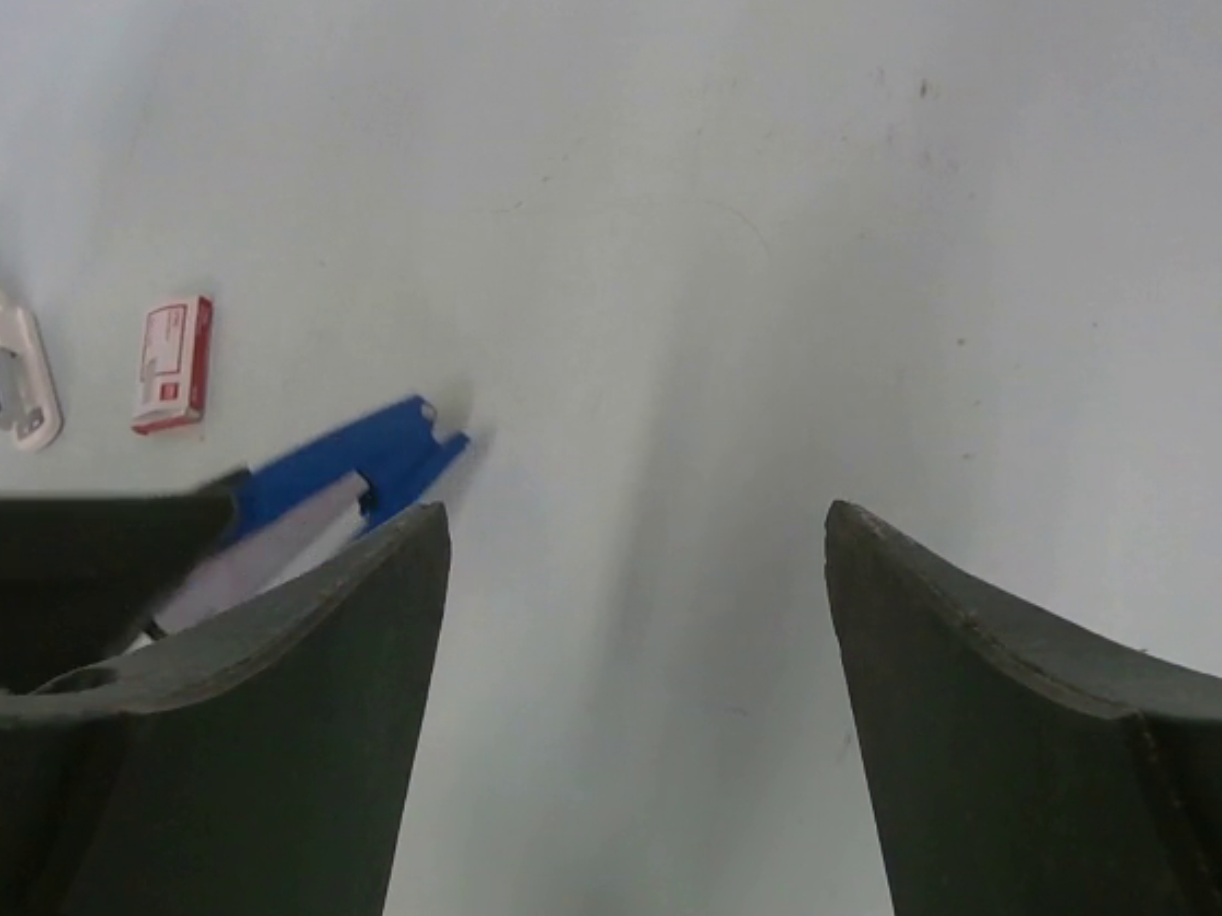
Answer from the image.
### How long does the small red-and-white staple box measure from end to end?
The true length of the small red-and-white staple box, not its pixel size, is 7.6 centimetres.

### teleop here, will the small red-and-white staple box fit between the pads at 7 centimetres open? Return a boolean.
True

### How far away from the viewer does the small red-and-white staple box sit?
The z-distance from the camera to the small red-and-white staple box is 46.4 centimetres.

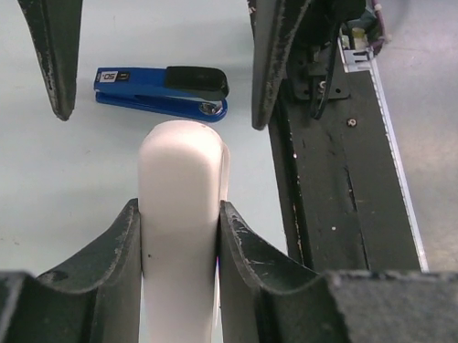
### How long does the blue stapler measure from end to end?
The true length of the blue stapler, not its pixel size, is 14.7 centimetres.

### teleop here, will the blue stapler fit between the pads at 3 centimetres open? Return a boolean.
False

### How far away from the viewer does the blue stapler sit?
The z-distance from the camera to the blue stapler is 37.2 centimetres.

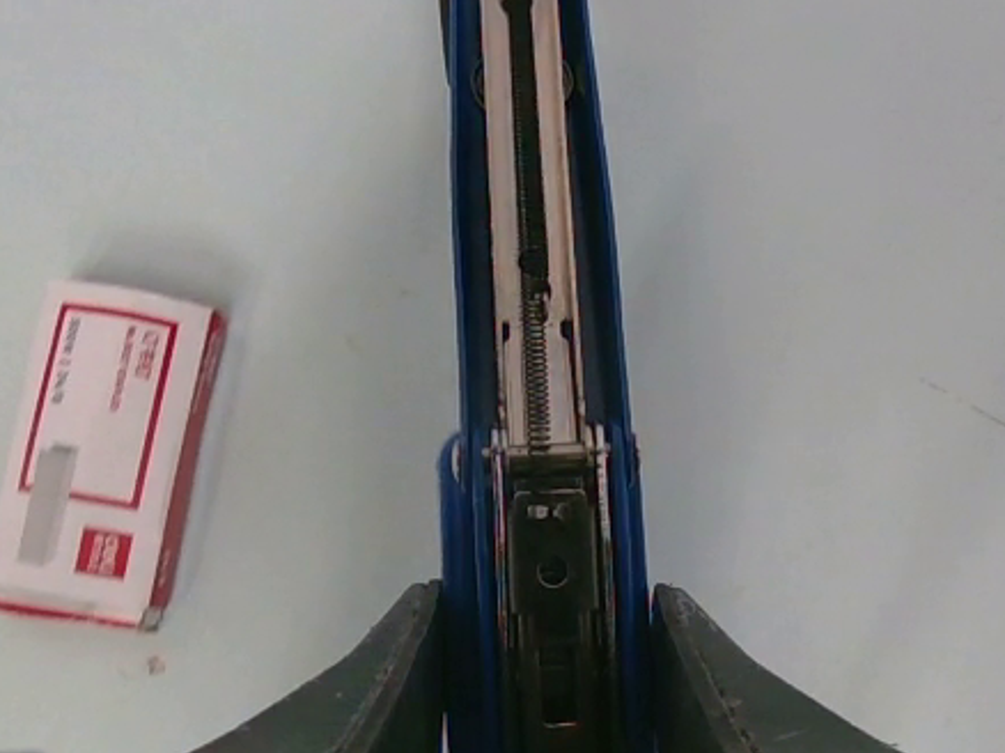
### How far away from the viewer does the small red-and-white staple box sit?
The z-distance from the camera to the small red-and-white staple box is 19.4 centimetres.

